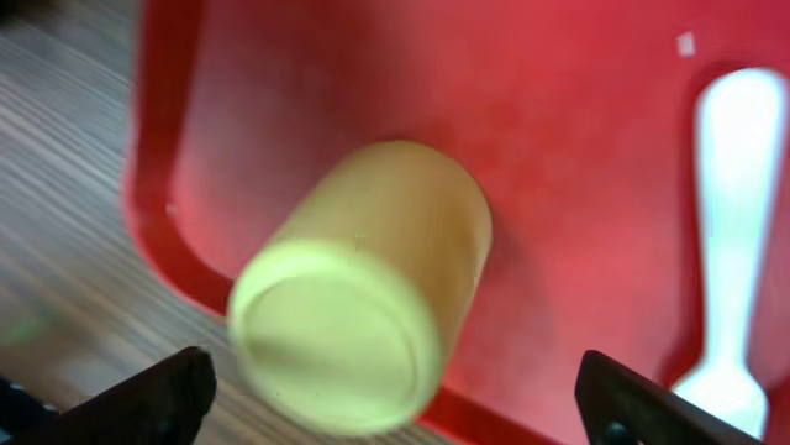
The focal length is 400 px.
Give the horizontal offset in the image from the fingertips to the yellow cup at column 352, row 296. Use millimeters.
left: 9
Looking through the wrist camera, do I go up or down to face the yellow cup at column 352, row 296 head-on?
up
